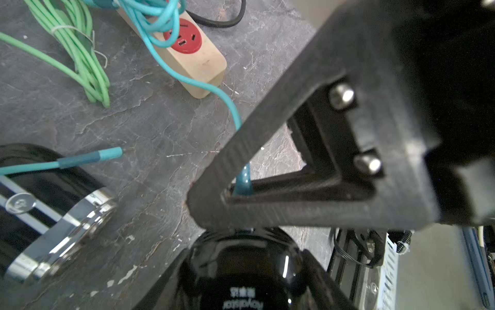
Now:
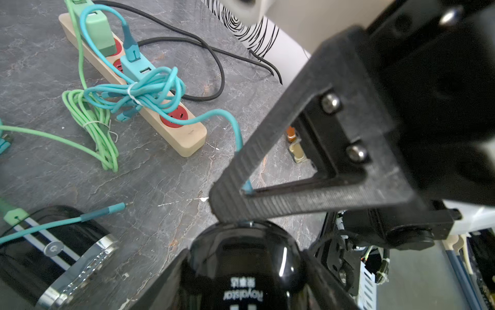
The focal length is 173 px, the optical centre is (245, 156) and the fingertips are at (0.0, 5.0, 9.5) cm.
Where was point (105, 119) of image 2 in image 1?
[85, 28]
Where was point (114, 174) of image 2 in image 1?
[107, 111]
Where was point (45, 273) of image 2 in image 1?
[12, 236]
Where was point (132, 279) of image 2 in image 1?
[138, 243]
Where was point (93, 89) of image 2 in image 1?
out of view
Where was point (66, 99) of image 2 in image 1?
out of view
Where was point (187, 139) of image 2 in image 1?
[200, 74]
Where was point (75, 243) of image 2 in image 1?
[53, 197]
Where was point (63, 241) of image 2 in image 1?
[34, 193]
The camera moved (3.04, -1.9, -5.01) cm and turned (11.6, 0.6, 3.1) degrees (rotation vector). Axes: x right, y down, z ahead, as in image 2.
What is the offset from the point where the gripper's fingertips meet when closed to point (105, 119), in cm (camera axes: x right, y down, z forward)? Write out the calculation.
Match in image 1: (85, 28)
Lens distortion: small, but non-square pixels can throw off triangulation
Depth by eye ~ 20.7 cm
Right of the camera ~ -16.8 cm
Down from the camera ~ -4.2 cm
Offset = (right, down, depth) - fingertips = (-16.8, -4.2, 20.7) - (0.0, 5.0, 9.5) = (-16.8, -9.2, 11.2) cm
Is that point where the fingertips would close? no
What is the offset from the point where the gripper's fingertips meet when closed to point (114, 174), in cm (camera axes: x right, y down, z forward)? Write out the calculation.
Match in image 1: (107, 111)
Lens distortion: small, but non-square pixels can throw off triangulation
Depth by eye ~ 20.5 cm
Right of the camera = (x - centre x) * depth / focal length = (114 - 245) * 20.5 / 173 = -15.5 cm
Down from the camera = (y - centre y) * depth / focal length = (174 - 156) * 20.5 / 173 = 2.1 cm
Offset = (right, down, depth) - fingertips = (-15.5, 2.1, 20.5) - (0.0, 5.0, 9.5) = (-15.5, -2.9, 11.0) cm
Is that point where the fingertips would close? no
